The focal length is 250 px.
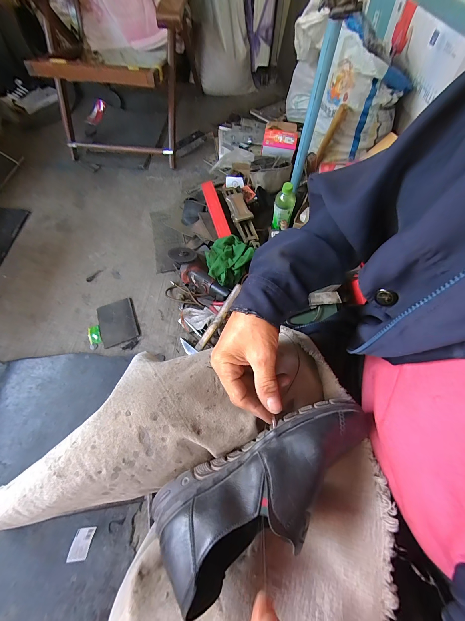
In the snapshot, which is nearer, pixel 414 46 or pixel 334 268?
pixel 334 268

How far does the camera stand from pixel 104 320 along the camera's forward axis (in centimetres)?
76.5

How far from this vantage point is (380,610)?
0.21m

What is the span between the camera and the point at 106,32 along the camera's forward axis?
810 mm

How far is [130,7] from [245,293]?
1.08 metres

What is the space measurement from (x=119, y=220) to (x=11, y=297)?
431 mm

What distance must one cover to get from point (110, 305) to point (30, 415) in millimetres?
348

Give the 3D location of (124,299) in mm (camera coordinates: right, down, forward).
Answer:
(-352, -36, 811)

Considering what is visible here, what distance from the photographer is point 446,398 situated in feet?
0.63

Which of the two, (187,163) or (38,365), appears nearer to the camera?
(38,365)

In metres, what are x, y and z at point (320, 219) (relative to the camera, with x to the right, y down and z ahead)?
(0.106, -0.109, 0.298)

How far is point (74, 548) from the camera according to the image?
505mm

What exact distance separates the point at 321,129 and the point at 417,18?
0.28 meters

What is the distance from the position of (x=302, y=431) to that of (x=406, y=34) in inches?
38.03

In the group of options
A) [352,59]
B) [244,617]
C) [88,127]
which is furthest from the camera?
[88,127]

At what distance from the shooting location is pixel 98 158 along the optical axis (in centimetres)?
101.1

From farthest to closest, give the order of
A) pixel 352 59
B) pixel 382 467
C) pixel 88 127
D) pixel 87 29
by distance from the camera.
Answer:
pixel 88 127
pixel 87 29
pixel 352 59
pixel 382 467

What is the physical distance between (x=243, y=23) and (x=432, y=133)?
1.03 m

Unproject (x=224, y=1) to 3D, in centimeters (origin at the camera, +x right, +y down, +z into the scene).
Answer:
(-2.5, -98.2, 79.2)

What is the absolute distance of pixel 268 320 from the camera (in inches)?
10.52

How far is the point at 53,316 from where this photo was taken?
76.4 cm

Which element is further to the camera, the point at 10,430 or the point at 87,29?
the point at 87,29

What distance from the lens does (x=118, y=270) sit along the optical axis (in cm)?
85.6
